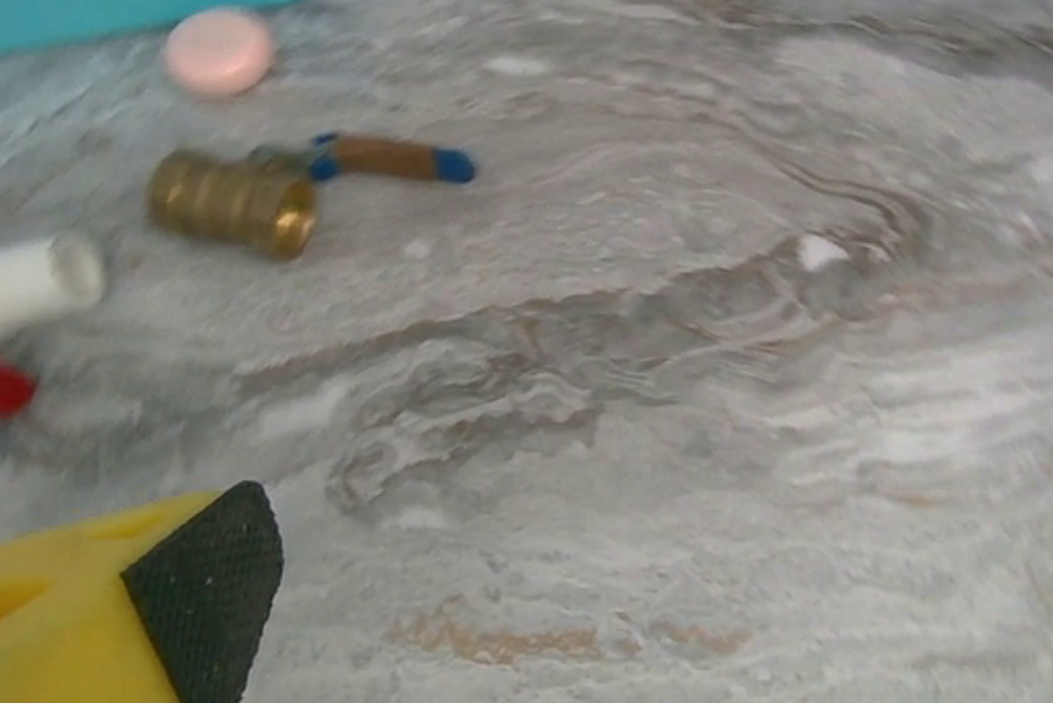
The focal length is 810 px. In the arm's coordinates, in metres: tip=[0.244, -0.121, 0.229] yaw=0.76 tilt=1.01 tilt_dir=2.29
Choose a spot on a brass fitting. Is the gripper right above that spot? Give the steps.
Brass fitting: pixel (202, 196)
Going straight down, the gripper lands at: (628, 676)
Error right in the image: about -0.176 m
Error up in the image: about 0.167 m
Image right, in the arm's axes = (cos(yaw), sin(yaw)) = (cos(0.76), sin(0.76)) = (0.725, 0.689)
Image up, in the arm's axes = (-sin(yaw), cos(yaw)) = (-0.689, 0.725)
Move = error right * image right + error up * image up = -0.176 * (0.725, 0.689) + 0.167 * (-0.689, 0.725) = (-0.243, 0.000) m
New position = tip + move = (0.244, -0.121) + (-0.243, 0.000) = (0.001, -0.121) m
Distance to move = sqrt((-0.243)^2 + 0.000^2) = 0.243 m
Lined up (within 0.02 m)? 0.243 >= 0.02, so no
